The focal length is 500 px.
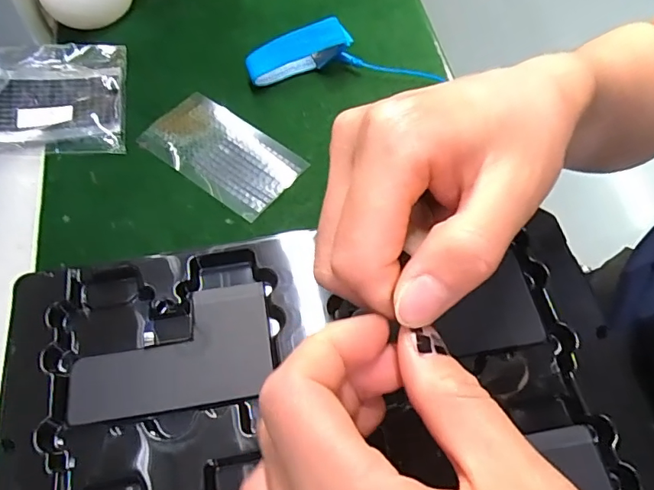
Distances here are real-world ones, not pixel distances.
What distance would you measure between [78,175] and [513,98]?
281 millimetres

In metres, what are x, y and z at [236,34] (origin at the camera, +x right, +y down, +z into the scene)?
(-0.071, -0.165, 0.392)

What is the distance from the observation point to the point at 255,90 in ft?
1.218

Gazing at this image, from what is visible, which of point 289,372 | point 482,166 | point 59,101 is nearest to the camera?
point 289,372

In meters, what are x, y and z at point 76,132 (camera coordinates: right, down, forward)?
(-0.170, -0.076, 0.339)

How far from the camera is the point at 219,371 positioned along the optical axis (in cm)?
24.1

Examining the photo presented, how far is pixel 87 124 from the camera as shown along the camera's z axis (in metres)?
0.342

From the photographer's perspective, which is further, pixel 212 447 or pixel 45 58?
pixel 45 58

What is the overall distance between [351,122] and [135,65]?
0.901 feet

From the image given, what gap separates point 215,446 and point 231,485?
19 mm

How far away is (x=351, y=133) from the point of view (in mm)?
165

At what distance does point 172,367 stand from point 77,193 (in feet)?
0.504

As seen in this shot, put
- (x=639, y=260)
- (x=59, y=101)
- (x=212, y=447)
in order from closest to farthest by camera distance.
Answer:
(x=212, y=447), (x=639, y=260), (x=59, y=101)

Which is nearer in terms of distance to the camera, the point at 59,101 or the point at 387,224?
the point at 387,224

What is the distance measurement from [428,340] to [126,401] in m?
0.156

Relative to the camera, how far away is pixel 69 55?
36.7 centimetres

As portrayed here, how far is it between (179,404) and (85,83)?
0.251 m

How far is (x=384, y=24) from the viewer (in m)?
0.416

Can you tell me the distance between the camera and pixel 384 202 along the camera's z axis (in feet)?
0.480

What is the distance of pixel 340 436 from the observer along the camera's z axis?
0.375 feet

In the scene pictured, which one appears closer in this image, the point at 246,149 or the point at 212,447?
the point at 212,447

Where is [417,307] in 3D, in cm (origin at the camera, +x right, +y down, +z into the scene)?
(2.6, 1.8, 14.6)

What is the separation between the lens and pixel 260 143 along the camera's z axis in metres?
0.349
